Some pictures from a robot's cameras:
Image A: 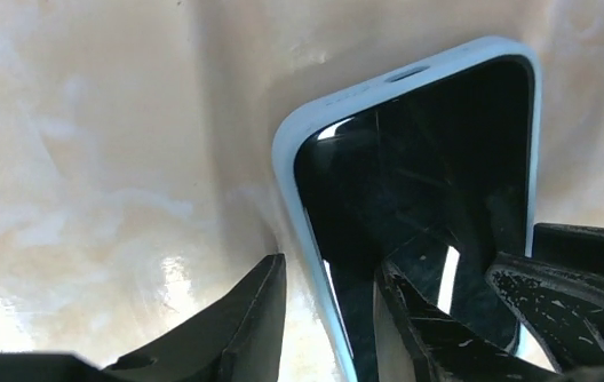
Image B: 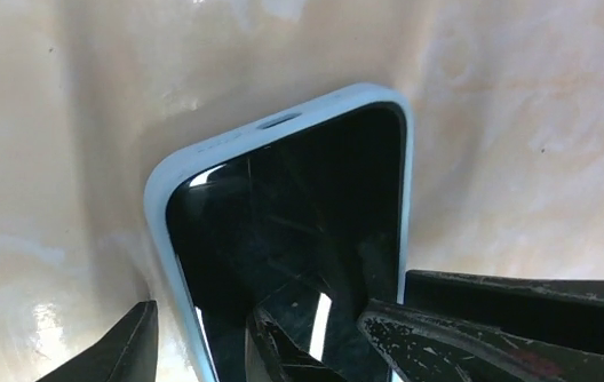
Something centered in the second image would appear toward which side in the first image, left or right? right
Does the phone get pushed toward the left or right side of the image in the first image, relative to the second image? right
